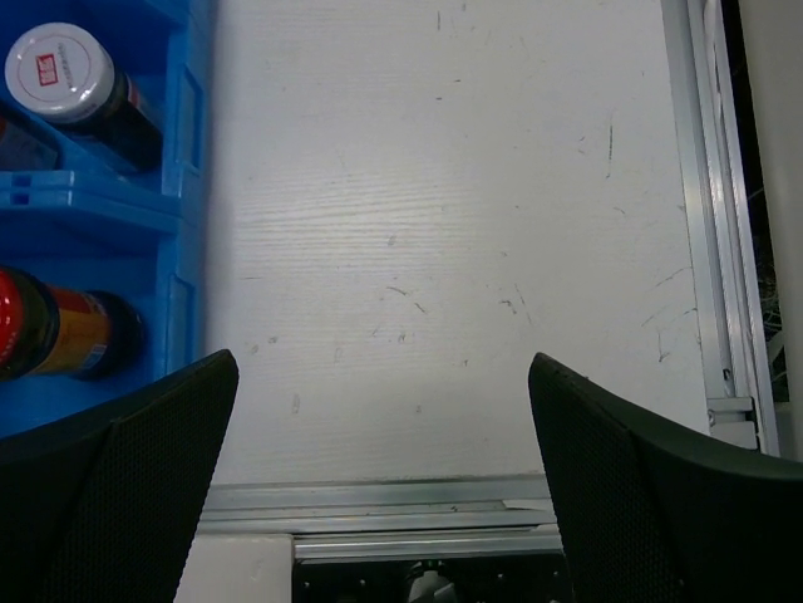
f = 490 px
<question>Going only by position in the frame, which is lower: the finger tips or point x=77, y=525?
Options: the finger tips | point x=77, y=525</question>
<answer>point x=77, y=525</answer>
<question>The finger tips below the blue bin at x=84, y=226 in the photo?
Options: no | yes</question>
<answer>yes</answer>
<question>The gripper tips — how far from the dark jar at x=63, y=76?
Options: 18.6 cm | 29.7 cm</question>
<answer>29.7 cm</answer>
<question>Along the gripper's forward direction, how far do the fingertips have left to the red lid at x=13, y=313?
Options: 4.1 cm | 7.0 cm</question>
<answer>7.0 cm</answer>
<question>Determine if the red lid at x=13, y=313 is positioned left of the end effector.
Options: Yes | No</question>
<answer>Yes</answer>
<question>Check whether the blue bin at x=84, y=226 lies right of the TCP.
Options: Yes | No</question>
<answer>No</answer>
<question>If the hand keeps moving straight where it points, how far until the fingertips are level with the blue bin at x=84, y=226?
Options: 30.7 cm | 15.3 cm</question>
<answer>15.3 cm</answer>
